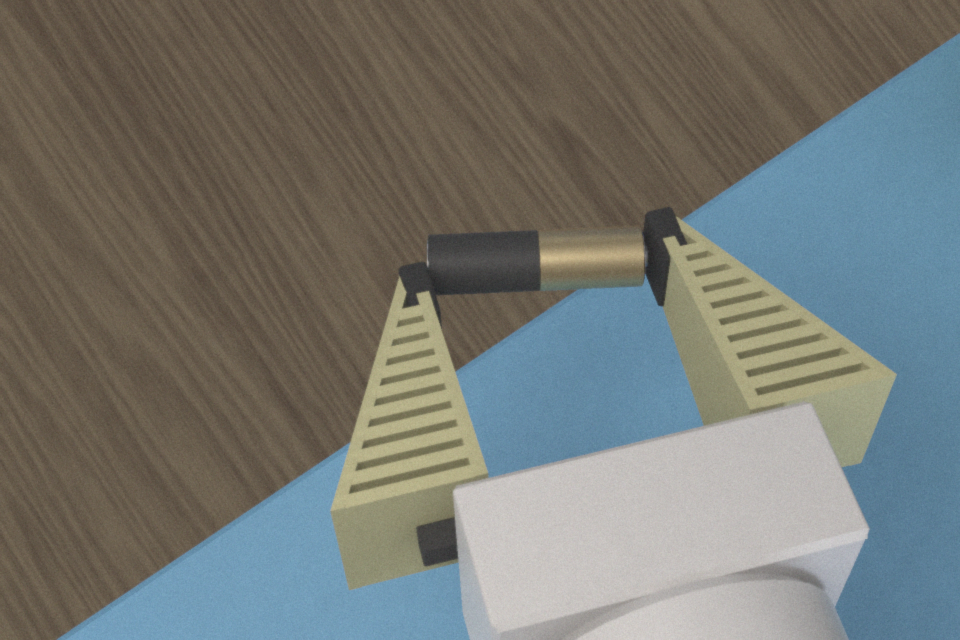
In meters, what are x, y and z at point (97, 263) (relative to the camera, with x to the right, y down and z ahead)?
(-0.356, -0.053, 1.342)

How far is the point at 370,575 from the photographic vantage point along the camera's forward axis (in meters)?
0.308

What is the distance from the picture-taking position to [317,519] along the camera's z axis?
0.445m

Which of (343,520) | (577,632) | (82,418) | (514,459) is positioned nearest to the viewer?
(577,632)

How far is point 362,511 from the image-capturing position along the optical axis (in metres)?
0.284

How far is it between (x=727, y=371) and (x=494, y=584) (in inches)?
2.92

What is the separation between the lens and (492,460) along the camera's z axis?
0.448 metres

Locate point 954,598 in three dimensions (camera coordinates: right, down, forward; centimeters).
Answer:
(14.3, 8.4, 43.5)

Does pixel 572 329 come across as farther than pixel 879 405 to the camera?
Yes

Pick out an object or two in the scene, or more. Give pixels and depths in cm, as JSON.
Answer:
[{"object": "battery", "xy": [537, 260], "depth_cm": 33.0}]

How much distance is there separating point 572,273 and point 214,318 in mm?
1031

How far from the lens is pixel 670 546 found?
0.263 meters

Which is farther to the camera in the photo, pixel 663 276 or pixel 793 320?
pixel 663 276

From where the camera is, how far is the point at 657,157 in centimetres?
135.3

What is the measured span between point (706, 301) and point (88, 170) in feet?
3.738

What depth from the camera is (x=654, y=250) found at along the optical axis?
1.088 ft

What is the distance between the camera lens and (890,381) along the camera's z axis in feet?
0.974

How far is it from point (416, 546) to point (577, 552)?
0.051 m
